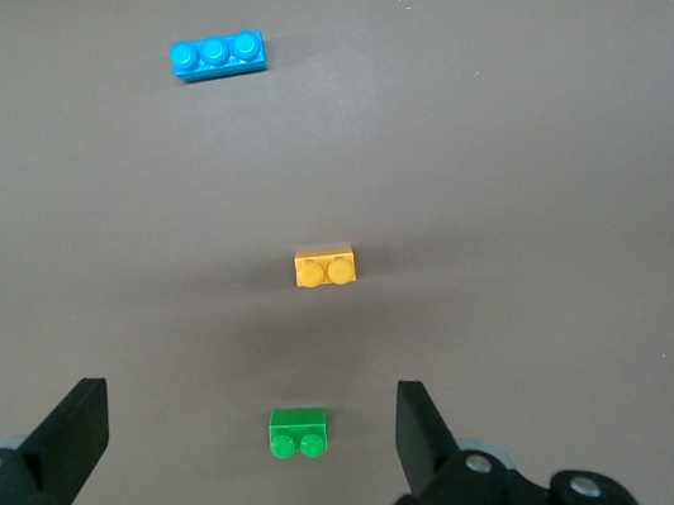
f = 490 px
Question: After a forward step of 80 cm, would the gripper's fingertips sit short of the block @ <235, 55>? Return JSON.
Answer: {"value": false}

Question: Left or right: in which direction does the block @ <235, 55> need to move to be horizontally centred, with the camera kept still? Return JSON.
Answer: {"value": "right"}

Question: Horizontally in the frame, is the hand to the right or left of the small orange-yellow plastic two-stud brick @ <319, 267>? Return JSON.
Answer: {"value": "left"}

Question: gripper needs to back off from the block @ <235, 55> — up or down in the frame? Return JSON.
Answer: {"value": "down"}

